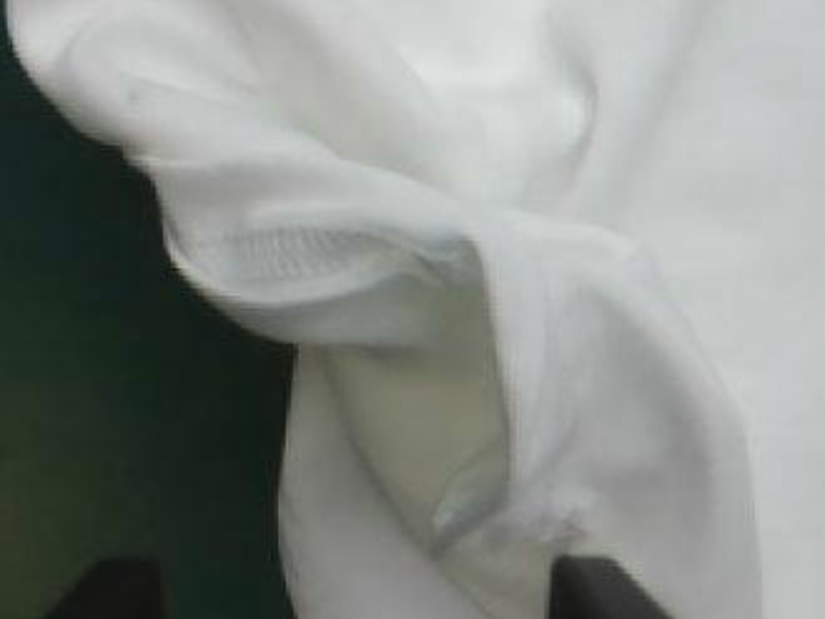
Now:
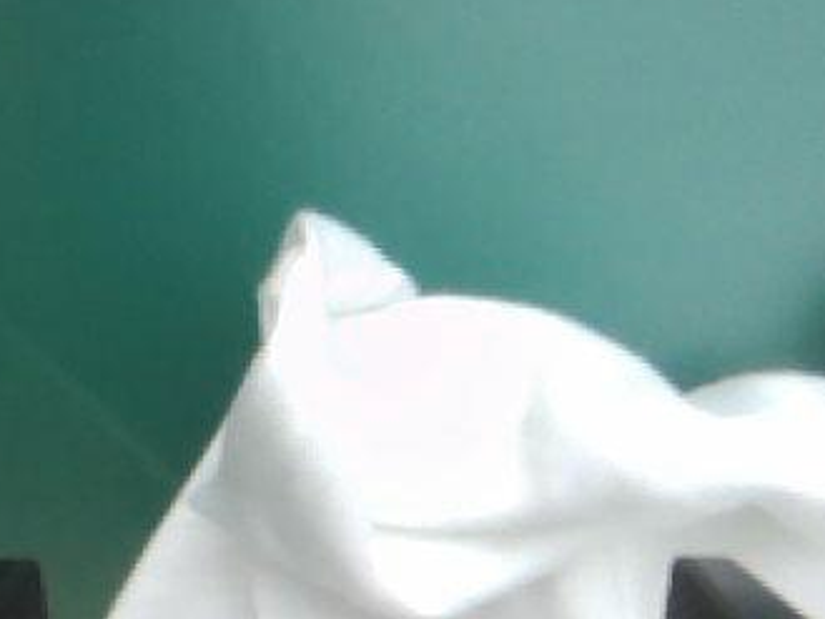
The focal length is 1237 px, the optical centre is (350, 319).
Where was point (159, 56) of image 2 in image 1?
out of view
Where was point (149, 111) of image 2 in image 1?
out of view
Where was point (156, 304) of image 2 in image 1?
out of view
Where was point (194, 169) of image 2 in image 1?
out of view
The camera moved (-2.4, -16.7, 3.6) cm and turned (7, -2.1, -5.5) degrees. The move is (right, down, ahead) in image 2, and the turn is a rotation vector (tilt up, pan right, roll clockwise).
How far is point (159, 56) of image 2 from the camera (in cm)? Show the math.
In image 1: out of view, so can't triangulate
Depth by eye ≈ 17.8 cm
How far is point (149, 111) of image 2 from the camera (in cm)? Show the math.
In image 1: out of view, so can't triangulate
Depth by eye ≈ 17.8 cm
